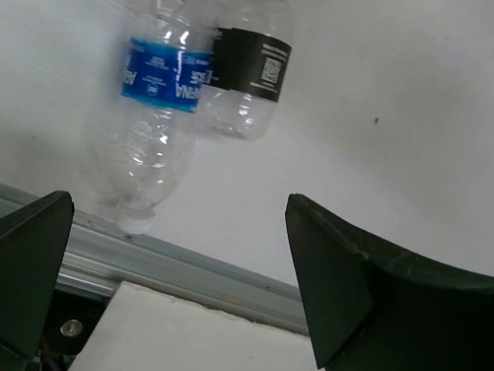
**Question:** From the white QR code at (271, 72), how far is the black label at (249, 64)?
**Answer:** 18 millimetres.

**Question:** Tell me the width of the black label in the real world.
**Answer:** 55 millimetres.

**Question:** Tell me the distance from the viewpoint to the white QR code.
**Answer:** 276 millimetres.

**Question:** Report the depth value at the black label.
**Answer:** 271 millimetres.

